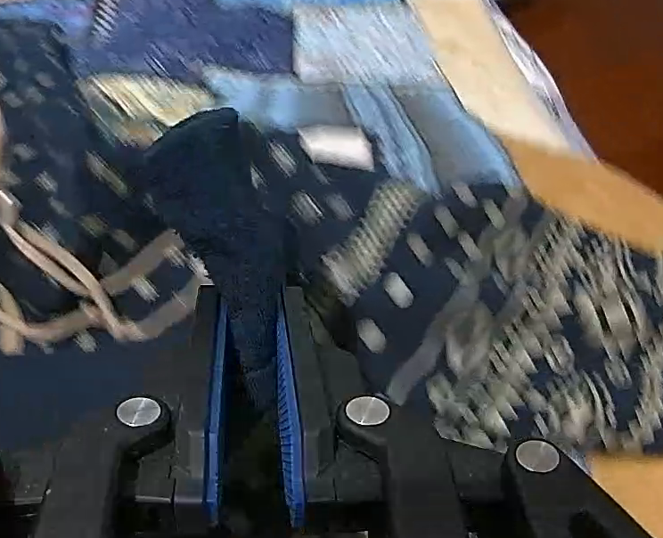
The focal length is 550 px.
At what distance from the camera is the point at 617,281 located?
0.786ft

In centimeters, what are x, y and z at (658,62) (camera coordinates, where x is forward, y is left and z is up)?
(112.0, -83.7, 45.4)

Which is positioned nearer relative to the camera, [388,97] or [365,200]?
[365,200]

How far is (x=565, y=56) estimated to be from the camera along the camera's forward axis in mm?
1157

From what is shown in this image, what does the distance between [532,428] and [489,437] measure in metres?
0.016

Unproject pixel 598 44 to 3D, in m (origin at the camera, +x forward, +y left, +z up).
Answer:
(1.169, -0.687, 0.514)

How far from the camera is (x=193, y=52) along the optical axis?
39.4 centimetres

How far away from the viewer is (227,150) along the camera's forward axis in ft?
0.410

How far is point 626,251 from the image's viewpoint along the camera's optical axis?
0.834 ft

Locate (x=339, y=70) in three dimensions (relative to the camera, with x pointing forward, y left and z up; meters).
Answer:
(0.429, -0.009, 0.161)

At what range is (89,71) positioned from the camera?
1.182 ft

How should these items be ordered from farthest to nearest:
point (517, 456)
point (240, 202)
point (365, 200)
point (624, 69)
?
point (624, 69)
point (365, 200)
point (240, 202)
point (517, 456)

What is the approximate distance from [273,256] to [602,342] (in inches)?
6.31

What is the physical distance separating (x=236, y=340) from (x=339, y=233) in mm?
123

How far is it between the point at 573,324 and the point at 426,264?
0.068 meters

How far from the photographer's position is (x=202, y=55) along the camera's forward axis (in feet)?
1.303

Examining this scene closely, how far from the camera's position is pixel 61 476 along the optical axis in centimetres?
6.2

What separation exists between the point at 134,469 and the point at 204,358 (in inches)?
1.00

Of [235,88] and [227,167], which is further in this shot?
[235,88]

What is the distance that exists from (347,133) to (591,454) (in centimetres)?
19.9

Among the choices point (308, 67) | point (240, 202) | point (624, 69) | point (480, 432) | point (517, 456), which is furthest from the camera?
point (624, 69)

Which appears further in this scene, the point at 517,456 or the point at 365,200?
the point at 365,200

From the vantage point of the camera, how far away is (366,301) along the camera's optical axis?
0.695 ft
